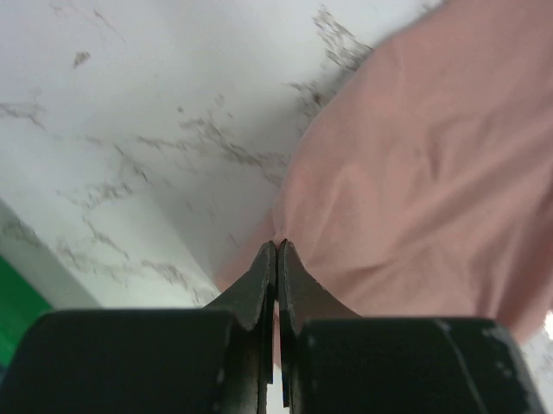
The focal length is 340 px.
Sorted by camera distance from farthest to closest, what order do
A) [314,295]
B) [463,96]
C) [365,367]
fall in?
1. [463,96]
2. [314,295]
3. [365,367]

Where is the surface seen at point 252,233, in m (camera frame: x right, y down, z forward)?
(-0.020, 0.017, 0.237)

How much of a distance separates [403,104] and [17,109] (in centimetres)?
24.4

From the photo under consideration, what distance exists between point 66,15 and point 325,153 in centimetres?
17.4

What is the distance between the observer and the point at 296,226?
23.2 centimetres

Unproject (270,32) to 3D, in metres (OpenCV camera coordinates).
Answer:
(-0.007, -0.113, 0.215)

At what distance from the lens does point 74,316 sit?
3.4 cm

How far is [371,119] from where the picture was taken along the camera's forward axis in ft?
0.759

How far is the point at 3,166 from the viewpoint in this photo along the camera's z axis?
200 mm

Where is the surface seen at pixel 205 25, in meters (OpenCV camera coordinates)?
(-0.047, -0.113, 0.207)

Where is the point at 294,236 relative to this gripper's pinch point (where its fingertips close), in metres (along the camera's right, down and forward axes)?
(0.010, 0.001, 0.084)

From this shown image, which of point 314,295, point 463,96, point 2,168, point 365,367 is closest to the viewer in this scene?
point 365,367

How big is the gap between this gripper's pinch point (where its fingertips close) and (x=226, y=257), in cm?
9.6

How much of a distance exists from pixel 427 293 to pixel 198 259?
17.7 cm

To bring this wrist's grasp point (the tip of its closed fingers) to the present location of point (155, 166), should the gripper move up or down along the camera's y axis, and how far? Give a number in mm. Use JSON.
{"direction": "up", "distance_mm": 46}

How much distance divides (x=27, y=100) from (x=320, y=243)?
7.96 inches

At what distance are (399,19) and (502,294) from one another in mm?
230

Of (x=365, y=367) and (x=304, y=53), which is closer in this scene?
(x=365, y=367)

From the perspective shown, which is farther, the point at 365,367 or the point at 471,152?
the point at 471,152

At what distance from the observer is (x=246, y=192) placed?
23.1cm

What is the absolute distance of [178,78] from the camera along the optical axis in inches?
8.25

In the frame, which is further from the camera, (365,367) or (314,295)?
(314,295)

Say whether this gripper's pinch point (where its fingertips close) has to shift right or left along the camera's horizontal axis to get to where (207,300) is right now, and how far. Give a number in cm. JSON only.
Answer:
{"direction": "left", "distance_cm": 5.1}

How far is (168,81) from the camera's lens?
8.23 inches

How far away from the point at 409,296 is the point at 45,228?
25.9cm

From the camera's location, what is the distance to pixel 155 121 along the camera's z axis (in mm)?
212

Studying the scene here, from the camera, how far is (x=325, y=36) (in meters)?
0.222
